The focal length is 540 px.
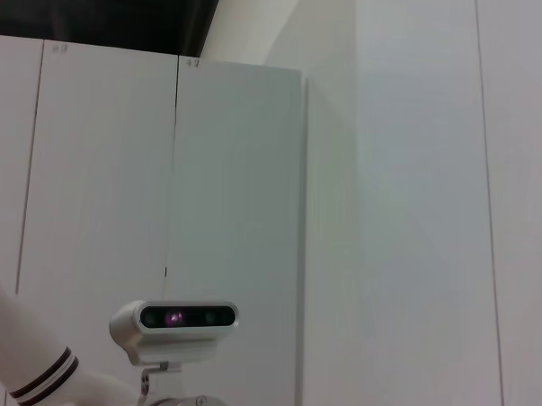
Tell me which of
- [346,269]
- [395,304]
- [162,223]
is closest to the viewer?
[395,304]

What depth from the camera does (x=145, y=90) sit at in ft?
4.65

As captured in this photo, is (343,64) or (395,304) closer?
(395,304)

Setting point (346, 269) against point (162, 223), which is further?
point (162, 223)

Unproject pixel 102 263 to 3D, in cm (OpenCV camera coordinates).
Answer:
(-41.3, 14.9, 134.4)

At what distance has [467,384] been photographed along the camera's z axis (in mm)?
771

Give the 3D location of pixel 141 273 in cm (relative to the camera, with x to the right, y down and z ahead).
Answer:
(-32.1, 17.5, 135.6)

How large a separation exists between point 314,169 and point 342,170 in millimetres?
168

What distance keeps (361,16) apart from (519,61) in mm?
503

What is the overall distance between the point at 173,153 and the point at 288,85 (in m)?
0.37

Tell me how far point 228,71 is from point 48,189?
0.55 meters

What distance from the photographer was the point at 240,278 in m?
1.40

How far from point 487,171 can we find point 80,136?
39.27 inches

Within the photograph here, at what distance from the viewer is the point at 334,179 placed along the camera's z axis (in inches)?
48.90

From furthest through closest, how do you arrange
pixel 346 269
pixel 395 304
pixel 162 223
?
pixel 162 223
pixel 346 269
pixel 395 304

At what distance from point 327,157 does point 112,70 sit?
23.56 inches

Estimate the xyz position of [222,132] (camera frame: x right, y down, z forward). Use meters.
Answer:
(-0.128, -0.186, 1.438)

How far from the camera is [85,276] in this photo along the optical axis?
52.52 inches

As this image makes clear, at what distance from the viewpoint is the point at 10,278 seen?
130.3 centimetres

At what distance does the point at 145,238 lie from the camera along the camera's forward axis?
1.37 meters

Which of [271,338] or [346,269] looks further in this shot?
[271,338]

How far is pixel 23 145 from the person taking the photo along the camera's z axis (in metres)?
1.35

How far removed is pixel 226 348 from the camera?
1.37m
